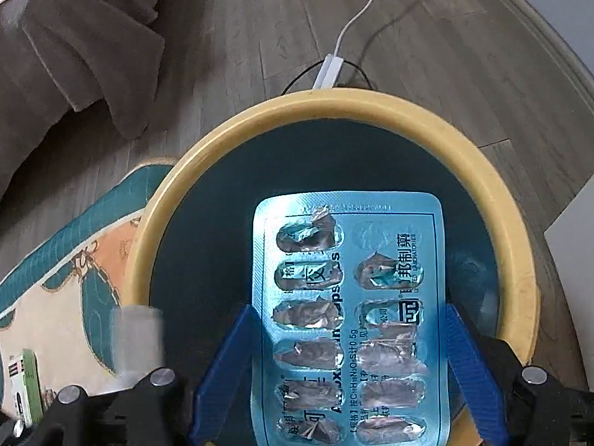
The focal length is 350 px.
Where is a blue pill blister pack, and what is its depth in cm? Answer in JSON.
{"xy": [348, 387], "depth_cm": 10.2}
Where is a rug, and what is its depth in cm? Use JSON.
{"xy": [71, 326], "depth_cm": 25.5}
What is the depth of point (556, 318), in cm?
36.7
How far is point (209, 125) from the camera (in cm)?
61.9
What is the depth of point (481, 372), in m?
0.079
